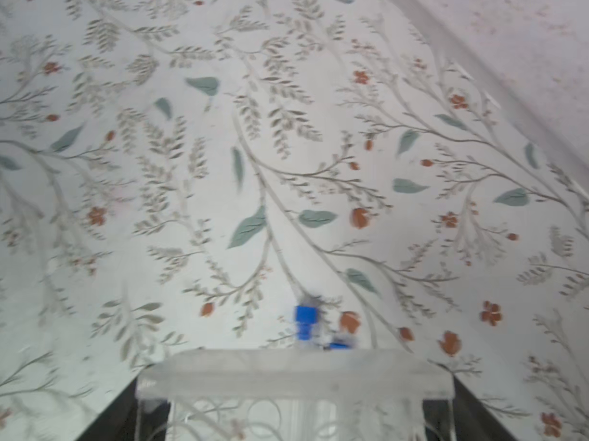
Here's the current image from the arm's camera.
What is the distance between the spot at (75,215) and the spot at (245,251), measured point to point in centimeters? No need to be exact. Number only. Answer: 13
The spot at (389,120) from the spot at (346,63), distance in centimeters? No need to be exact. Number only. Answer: 7
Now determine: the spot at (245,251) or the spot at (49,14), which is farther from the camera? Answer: spot at (49,14)
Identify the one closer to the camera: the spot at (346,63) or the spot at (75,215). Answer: spot at (75,215)
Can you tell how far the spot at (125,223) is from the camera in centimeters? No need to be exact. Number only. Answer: 25
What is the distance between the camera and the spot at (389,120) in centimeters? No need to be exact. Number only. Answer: 28
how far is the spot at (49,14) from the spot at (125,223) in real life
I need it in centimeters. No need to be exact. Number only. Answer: 21
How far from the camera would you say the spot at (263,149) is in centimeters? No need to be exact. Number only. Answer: 27
